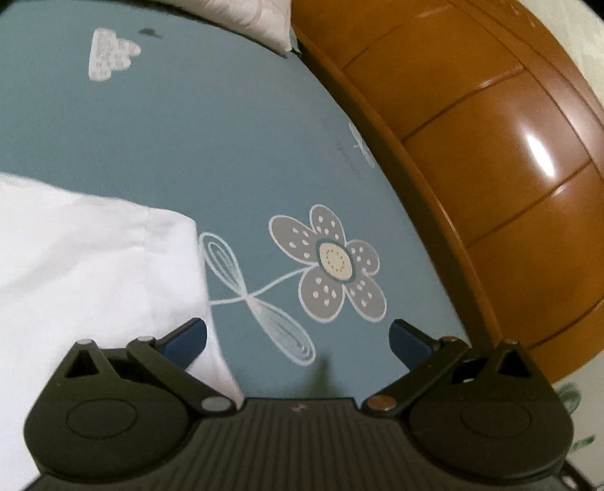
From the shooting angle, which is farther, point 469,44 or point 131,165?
point 469,44

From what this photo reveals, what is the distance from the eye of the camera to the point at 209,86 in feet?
0.999

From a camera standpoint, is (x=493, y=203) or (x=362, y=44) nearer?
(x=493, y=203)

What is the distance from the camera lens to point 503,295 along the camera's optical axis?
1.491 feet

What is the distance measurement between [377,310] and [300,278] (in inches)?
4.60

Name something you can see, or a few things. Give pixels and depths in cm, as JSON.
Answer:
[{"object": "glossy wooden headboard", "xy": [491, 151], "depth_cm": 44.0}]

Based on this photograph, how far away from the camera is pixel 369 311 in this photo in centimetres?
30.7

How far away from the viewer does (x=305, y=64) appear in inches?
25.75

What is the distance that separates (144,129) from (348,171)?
0.324 metres

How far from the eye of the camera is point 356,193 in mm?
425

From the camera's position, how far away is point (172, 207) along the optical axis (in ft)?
0.650

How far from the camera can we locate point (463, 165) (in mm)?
477

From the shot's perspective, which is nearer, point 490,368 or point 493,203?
point 490,368

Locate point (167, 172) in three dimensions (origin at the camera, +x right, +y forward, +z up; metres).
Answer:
(-0.107, 0.209, 0.070)

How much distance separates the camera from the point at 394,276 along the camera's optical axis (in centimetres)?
38.3

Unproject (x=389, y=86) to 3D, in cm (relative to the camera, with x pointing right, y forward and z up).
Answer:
(21.0, 53.9, 38.9)

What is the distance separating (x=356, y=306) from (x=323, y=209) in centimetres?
12.4

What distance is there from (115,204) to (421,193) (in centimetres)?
52.8
